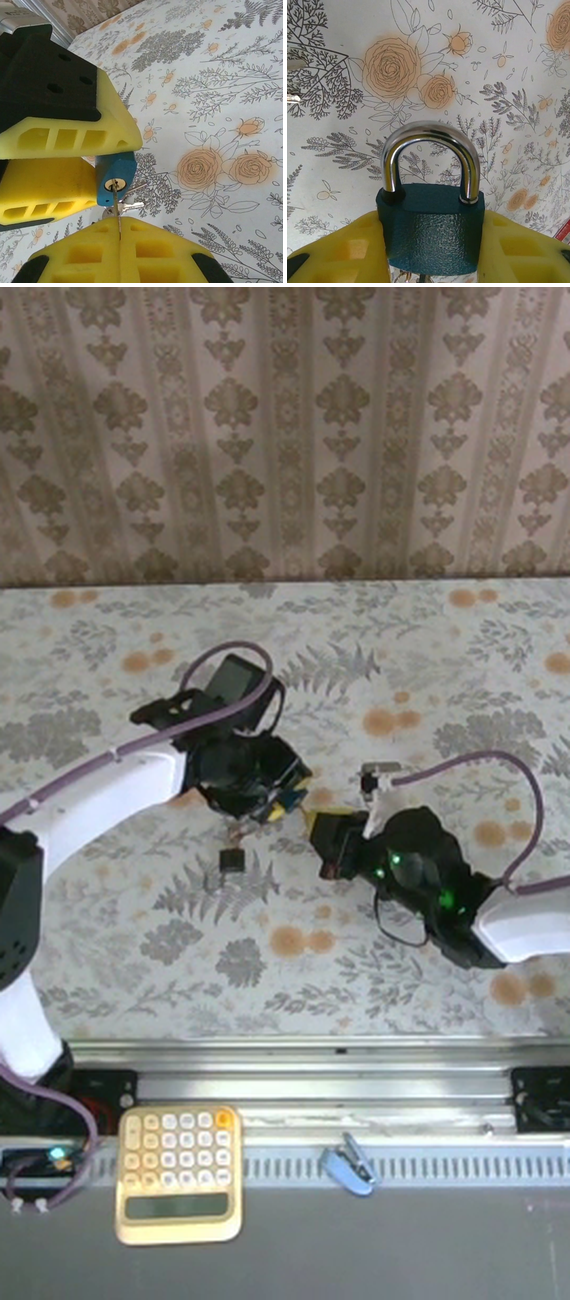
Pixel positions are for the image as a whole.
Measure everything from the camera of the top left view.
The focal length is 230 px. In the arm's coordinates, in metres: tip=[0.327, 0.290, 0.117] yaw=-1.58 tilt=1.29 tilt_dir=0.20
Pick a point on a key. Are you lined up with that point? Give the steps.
Key: at (115, 200)
Going straight down, the gripper lands at: (211, 280)
Gap right in the image: about -0.009 m
Gap up in the image: about 0.021 m
Image right, in the arm's axes = (cos(yaw), sin(yaw)) = (cos(-1.58), sin(-1.58)) = (-0.009, -1.000)
Image up, in the arm's axes = (-sin(yaw), cos(yaw)) = (1.000, -0.009)
Move = gap right * image right + gap up * image up = -0.009 * (-0.009, -1.000) + 0.021 * (1.000, -0.009) = (0.021, 0.009) m
Target = tip + move = (0.327, 0.290) + (0.021, 0.009) = (0.348, 0.299) m
Length of the move = sqrt(0.021^2 + 0.009^2) = 0.023 m
Lined up (within 0.02 m)? 0.023 >= 0.02, so no
